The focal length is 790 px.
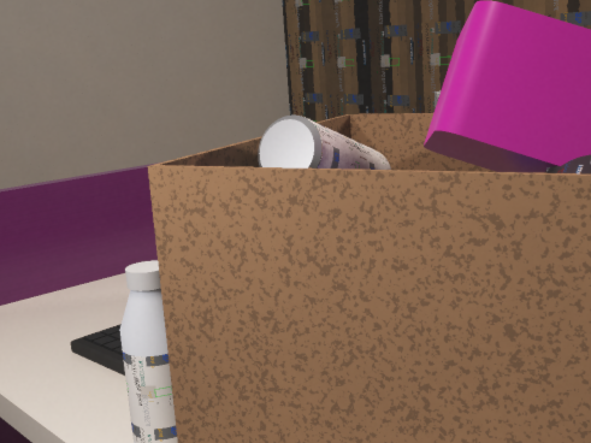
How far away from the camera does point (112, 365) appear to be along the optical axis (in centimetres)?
74.7

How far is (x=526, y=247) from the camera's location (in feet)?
1.304

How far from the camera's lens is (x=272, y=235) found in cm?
46.9

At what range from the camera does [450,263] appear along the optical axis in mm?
419

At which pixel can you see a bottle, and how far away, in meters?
[148,368], 0.554 meters

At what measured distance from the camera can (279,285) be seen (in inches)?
18.70

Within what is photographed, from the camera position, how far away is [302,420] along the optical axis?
49.0 cm

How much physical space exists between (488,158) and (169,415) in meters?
0.285

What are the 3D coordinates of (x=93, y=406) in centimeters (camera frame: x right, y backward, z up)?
(-17.1, -68.0, -15.6)

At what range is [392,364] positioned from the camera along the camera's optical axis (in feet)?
1.477

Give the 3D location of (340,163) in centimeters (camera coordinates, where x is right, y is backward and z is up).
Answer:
(3.3, -57.9, 4.3)

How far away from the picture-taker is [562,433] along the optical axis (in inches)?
16.18
